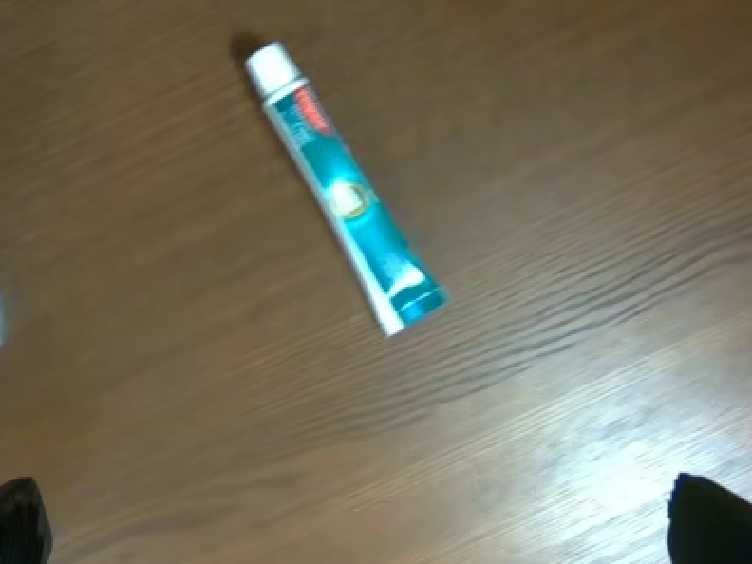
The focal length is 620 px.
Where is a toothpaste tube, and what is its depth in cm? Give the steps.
Location: (407, 297)
Opposite edges: (270, 46), (418, 320)
Size in pixels = √((418 - 270)² + (320 - 46)²) = 311 px
Real size ≈ 14.6 cm
Distance from the camera = focal length × real size / size in pixels = 620 × 14.6 / 311 = 29.1 cm
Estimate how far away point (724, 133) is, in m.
0.315
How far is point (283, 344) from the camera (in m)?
0.313
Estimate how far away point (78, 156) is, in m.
0.294
